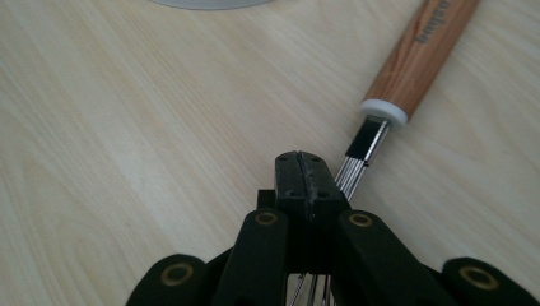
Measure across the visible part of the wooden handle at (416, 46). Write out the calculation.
Real size ≈ 2.1 cm
Opposite edges: (401, 37), (443, 62)
Size in the image = √((443 − 401)² + (62 − 37)²) = 49 px
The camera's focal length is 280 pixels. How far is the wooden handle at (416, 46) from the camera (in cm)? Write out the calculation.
Distance = focal length × real size / size in the image = 280 × 2.1 / 49 = 12.0 cm
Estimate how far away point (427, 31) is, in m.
0.122
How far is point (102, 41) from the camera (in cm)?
15.5
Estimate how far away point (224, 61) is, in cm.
14.5
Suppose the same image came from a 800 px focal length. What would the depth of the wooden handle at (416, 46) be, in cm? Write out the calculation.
Distance = focal length × real size / size in the image = 800 × 2.1 / 49 = 34.3 cm
